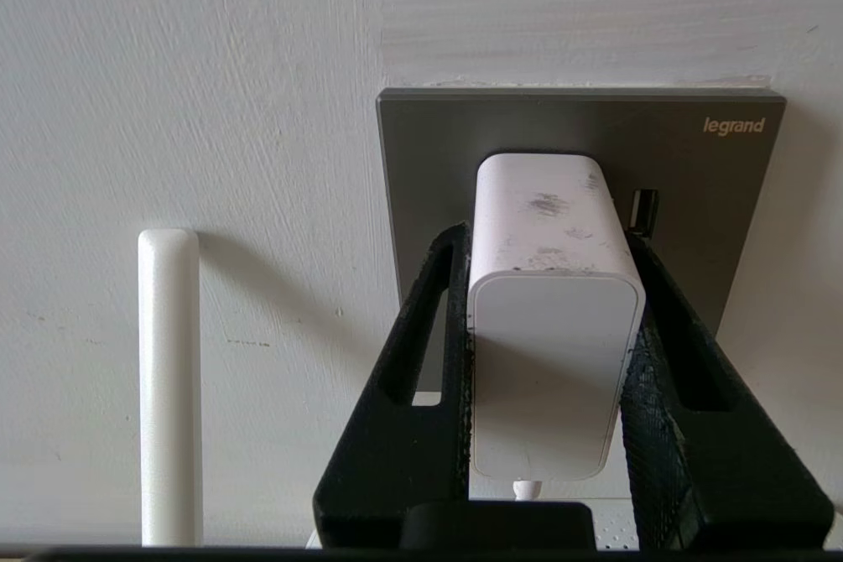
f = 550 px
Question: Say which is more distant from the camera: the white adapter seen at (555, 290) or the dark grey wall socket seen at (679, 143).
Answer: Probably the dark grey wall socket.

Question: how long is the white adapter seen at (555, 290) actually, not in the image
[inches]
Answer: I make the white adapter seen at (555, 290) about 2.8 in.

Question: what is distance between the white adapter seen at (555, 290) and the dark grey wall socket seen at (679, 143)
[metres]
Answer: Approximately 0.053 m.

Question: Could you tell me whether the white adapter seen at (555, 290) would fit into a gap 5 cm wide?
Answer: Yep

